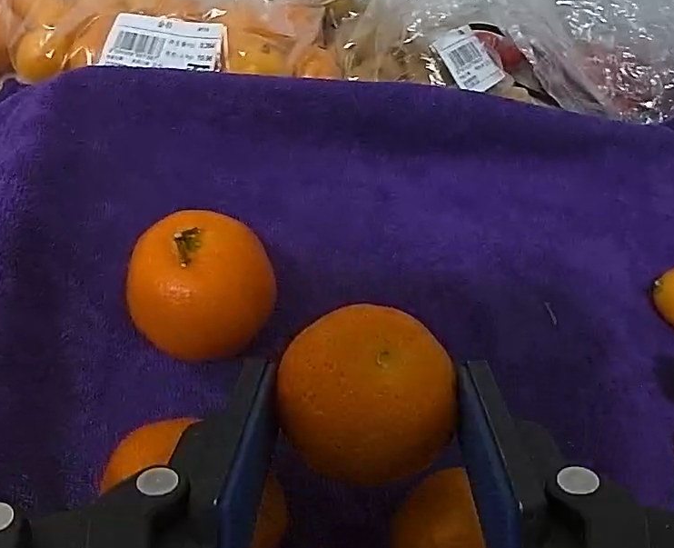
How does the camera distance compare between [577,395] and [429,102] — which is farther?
[429,102]

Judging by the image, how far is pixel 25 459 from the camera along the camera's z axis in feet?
0.366

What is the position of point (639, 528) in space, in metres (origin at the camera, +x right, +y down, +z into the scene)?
(0.042, 0.037, 0.064)

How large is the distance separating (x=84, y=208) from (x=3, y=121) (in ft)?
0.191

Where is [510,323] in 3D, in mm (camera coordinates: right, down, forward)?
(62, 19, 193)

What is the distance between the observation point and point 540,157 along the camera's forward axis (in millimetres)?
252

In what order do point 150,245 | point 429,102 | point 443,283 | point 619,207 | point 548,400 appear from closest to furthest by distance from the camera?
point 150,245
point 548,400
point 443,283
point 429,102
point 619,207

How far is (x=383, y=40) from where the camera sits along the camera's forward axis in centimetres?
26.2

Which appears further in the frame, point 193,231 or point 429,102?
point 429,102

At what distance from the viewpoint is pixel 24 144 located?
16.0cm

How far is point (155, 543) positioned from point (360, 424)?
0.047m

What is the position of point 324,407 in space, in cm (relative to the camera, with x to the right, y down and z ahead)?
(-0.2, 2.6, 10.5)

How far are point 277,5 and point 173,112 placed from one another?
9.5cm

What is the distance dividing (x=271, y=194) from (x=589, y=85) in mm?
206

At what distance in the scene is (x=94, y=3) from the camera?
233 mm

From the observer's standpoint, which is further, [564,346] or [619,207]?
[619,207]

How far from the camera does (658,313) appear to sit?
0.209 meters

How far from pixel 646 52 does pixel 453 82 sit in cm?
14.1

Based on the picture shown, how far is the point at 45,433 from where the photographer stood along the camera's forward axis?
123 millimetres

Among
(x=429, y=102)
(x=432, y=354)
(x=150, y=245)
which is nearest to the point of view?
(x=432, y=354)

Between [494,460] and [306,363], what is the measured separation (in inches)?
1.66

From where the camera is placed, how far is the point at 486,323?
0.190 metres

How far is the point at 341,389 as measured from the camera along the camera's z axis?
10.6 centimetres
